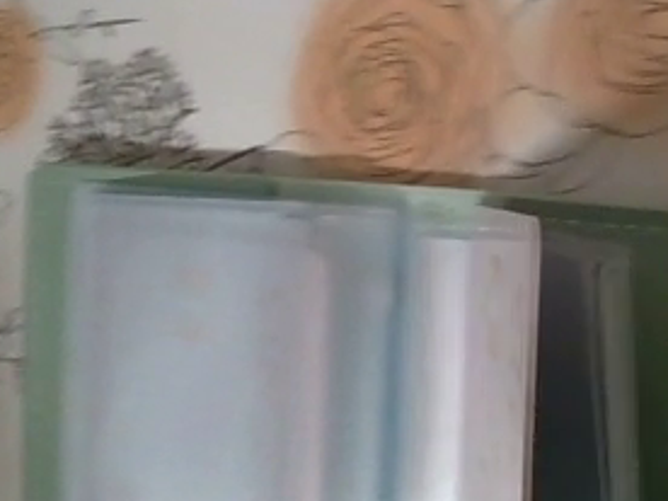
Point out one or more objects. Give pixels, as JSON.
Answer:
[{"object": "thin pale credit card", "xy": [509, 393]}]

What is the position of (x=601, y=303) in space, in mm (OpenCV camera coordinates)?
(32, 6, 111)

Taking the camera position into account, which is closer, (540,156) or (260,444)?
(540,156)

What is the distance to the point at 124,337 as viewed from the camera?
0.594 ft

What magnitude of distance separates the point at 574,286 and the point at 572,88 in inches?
1.19

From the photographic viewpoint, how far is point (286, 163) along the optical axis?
0.16m

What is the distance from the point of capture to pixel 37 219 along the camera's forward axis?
0.21 metres

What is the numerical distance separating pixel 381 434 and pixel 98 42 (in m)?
0.10

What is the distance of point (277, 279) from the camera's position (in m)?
0.15

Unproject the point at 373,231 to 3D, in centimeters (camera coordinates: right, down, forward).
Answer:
(0.6, -0.3, 14.2)

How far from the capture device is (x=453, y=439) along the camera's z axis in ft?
0.43

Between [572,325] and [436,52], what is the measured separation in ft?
0.16

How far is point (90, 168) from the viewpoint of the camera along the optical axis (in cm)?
19.5

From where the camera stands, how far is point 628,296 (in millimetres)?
112

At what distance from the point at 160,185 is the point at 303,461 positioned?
0.06m

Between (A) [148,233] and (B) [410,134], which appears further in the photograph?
(A) [148,233]

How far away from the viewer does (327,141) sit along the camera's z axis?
15.5 centimetres

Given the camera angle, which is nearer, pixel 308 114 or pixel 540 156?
pixel 540 156
